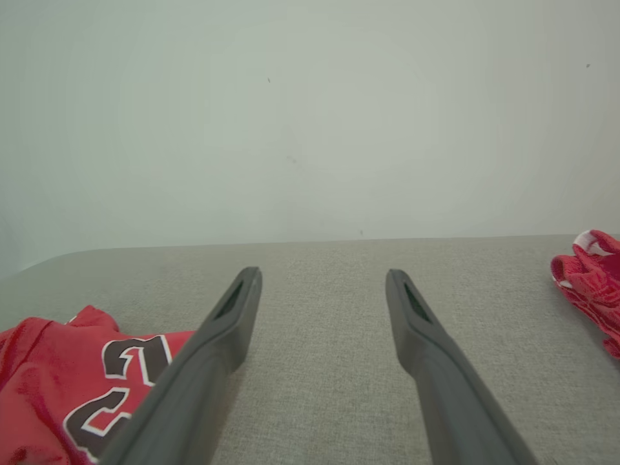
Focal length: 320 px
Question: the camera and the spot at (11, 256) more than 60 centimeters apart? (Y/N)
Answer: Y

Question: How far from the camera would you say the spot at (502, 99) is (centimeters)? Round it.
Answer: Somewhere near 55 centimeters.

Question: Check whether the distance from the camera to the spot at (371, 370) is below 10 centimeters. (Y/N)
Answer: N

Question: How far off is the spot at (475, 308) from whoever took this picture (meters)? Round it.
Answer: 0.27 meters, roughly.

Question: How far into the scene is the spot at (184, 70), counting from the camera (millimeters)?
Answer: Around 703 millimeters.

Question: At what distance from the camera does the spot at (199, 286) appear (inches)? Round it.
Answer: That's 16 inches.

